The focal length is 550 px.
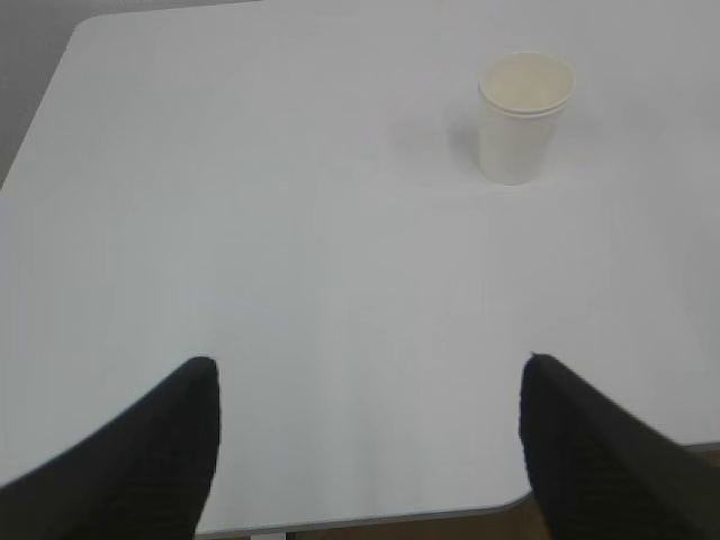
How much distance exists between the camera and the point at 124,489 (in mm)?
75

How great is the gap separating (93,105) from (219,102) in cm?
13.0

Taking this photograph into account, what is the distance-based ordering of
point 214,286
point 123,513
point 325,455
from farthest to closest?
1. point 214,286
2. point 325,455
3. point 123,513

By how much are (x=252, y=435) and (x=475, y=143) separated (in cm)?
31.0

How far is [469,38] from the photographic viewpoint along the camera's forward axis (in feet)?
1.944

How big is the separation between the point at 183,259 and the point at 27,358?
0.124 m

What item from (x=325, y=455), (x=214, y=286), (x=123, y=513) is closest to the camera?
(x=123, y=513)

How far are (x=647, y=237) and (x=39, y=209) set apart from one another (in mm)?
492

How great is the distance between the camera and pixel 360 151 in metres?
0.496

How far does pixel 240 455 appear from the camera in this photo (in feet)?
1.105

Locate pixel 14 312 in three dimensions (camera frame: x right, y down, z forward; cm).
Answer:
(-25.6, 4.5, 41.3)

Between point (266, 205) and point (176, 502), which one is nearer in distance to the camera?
point (176, 502)

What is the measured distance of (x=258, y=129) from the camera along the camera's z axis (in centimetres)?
52.2

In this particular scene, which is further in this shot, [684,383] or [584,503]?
[684,383]

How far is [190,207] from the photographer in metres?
0.466

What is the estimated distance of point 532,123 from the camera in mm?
406

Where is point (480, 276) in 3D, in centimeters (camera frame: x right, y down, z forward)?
(8.8, 1.8, 40.4)

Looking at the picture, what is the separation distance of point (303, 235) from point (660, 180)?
0.291 metres

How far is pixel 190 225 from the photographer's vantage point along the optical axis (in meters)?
0.454

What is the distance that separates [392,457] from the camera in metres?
0.329

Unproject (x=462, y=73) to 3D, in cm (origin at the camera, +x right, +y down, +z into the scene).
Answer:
(10.3, -17.9, 55.7)

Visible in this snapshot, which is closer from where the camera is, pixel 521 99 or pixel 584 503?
pixel 584 503

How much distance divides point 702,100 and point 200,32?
51.9 centimetres
